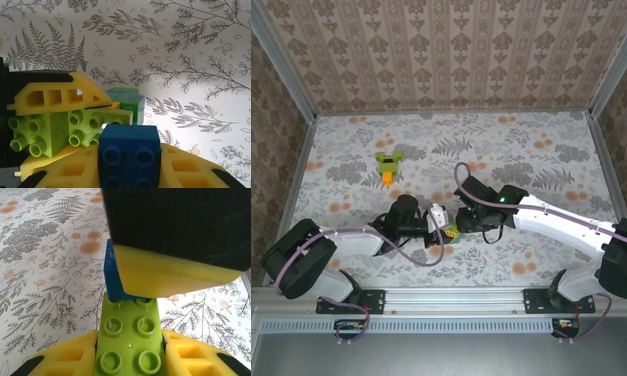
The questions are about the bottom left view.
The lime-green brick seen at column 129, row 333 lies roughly 2 cm from the fingertips.
